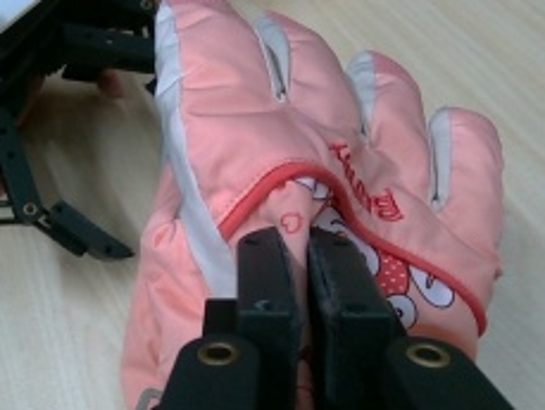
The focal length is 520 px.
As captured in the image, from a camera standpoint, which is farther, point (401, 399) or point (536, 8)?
point (536, 8)

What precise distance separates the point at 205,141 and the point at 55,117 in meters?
0.222

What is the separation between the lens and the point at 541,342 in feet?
0.678

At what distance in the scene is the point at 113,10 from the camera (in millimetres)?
240

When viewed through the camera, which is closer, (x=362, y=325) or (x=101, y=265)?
(x=362, y=325)

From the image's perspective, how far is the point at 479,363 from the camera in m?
0.204

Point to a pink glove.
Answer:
(308, 148)

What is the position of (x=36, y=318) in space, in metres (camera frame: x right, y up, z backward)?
(-0.110, -0.053, -0.233)

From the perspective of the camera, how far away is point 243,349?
6.7cm

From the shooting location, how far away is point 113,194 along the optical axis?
0.869ft

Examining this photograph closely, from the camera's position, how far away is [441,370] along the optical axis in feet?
0.217

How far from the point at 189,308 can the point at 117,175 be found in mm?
176

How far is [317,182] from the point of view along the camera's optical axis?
10.8 cm

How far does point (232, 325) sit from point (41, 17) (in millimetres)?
189

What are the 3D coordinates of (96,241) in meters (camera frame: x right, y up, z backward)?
(-0.077, -0.016, -0.220)

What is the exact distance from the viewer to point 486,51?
28.6 centimetres

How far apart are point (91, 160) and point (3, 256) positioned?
0.067 metres
